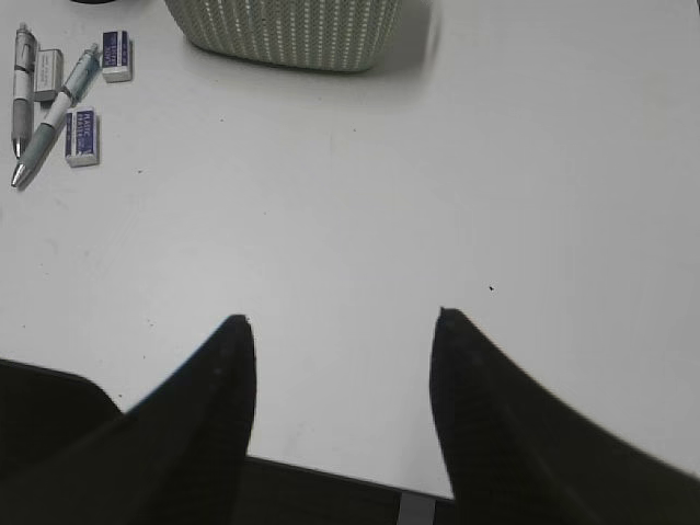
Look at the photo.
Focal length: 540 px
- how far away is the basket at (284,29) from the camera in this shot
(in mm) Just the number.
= 404
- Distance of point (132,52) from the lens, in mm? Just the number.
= 448
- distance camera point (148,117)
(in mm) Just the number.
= 418
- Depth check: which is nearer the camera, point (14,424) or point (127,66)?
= point (14,424)
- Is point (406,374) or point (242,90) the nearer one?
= point (406,374)
